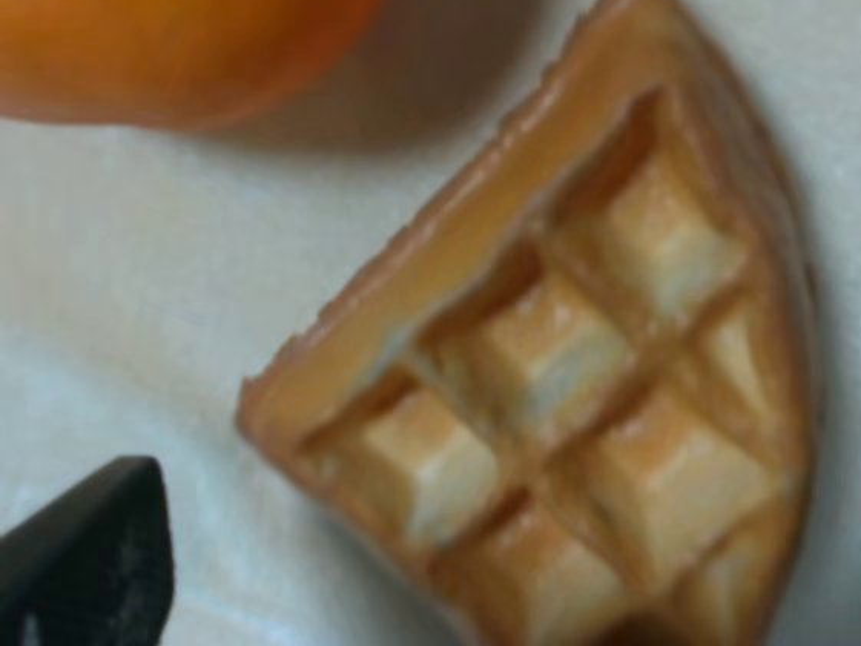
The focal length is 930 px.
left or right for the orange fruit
left
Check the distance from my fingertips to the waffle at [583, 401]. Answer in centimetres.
2.0
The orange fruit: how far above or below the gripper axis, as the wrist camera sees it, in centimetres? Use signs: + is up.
+6.3
